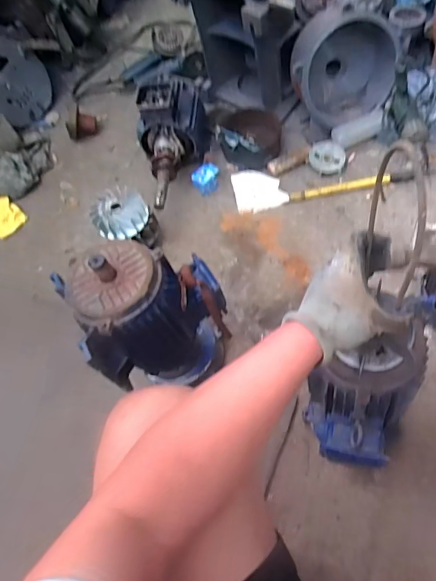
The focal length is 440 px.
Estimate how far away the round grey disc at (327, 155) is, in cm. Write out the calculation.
Opposite edges: (307, 157), (347, 157)
Actual size: about 11.7 cm
Apparent size = 347 - 307 = 40 px
Distance = focal length * actual size / apparent size = 440 * 11.7 / 40 = 128.7 cm
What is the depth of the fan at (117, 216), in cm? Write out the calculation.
Opposite edges: (90, 212), (151, 212)
Actual size: about 15.1 cm
Apparent size = 151 - 90 = 61 px
Distance = focal length * actual size / apparent size = 440 * 15.1 / 61 = 108.9 cm
